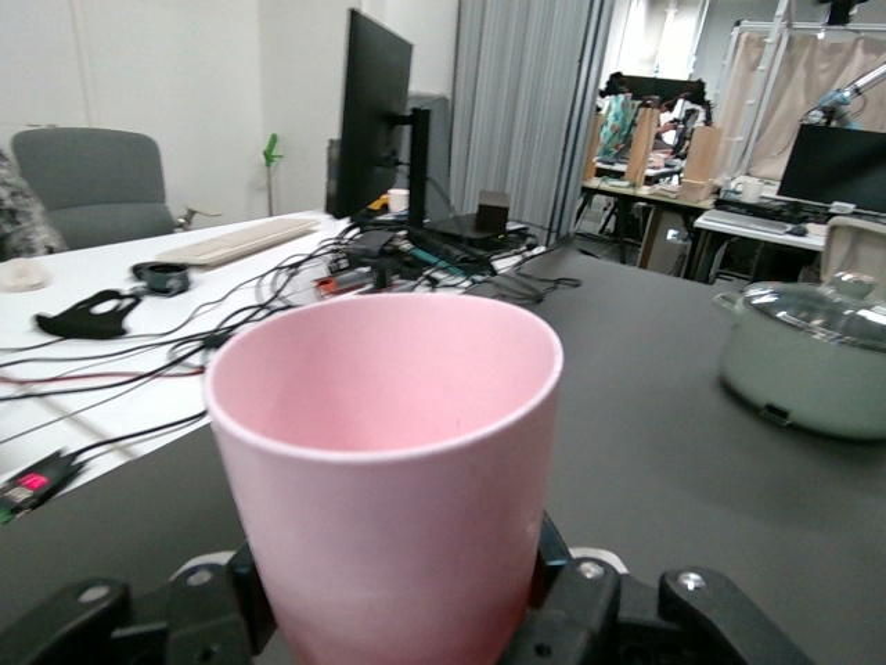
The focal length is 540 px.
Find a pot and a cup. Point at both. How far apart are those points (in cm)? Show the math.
Pot: pixel (805, 356), depth ≈ 65.7 cm
Cup: pixel (382, 423), depth ≈ 15.2 cm
Gap in the image plane ≈ 46.0 cm
Depth gap = 65.7 - 15.2 = 50.5 cm
Straight-line distance = √(gap in the image plane² + depth gap²) = √(46.0² + 50.5²) = 68.3 cm
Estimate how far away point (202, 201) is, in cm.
239.8
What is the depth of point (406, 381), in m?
0.149
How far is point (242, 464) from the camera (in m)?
0.090
